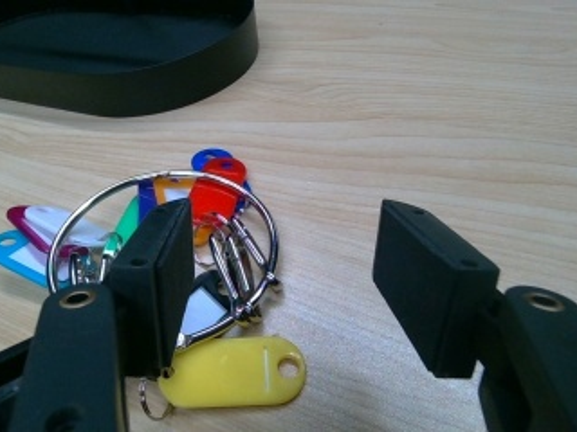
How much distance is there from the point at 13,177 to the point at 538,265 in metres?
0.253

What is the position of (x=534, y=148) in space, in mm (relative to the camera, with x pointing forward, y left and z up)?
(196, -116, 32)

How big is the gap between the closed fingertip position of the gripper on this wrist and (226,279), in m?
0.038

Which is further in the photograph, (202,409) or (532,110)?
(532,110)

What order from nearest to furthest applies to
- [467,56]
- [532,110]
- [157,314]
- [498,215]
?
1. [157,314]
2. [498,215]
3. [532,110]
4. [467,56]

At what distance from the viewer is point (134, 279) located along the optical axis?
0.227 feet

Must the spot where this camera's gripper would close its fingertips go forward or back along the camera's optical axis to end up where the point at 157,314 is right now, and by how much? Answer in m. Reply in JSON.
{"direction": "back", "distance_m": 0.042}

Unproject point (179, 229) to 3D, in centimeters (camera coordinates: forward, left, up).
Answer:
(8.9, 2.5, -0.3)

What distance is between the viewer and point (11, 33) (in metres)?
0.344

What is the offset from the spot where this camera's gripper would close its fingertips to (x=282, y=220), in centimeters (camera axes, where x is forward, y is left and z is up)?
(6.0, 0.2, 0.4)

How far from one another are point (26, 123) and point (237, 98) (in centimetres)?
13.9

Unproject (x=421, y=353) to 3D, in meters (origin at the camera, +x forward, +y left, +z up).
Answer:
(0.083, -0.027, -0.028)

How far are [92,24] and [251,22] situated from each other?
0.602 feet

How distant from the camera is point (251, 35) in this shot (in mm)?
256

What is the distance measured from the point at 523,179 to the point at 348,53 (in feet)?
0.474

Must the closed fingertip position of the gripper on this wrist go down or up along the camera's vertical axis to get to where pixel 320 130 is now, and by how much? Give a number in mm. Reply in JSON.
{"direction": "up", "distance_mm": 53}

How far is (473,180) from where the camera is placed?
0.602ft

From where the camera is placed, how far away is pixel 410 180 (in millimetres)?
186

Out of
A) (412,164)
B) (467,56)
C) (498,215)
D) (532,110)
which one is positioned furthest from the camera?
(467,56)

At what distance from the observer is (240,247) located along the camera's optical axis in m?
0.156

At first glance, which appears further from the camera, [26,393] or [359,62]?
[359,62]

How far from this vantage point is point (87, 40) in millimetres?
316

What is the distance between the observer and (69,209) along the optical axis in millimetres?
185

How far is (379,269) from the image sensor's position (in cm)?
10.2

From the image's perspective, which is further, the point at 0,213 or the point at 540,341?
the point at 0,213

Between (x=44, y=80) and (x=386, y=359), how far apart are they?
24.9cm

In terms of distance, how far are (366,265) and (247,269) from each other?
0.152 feet
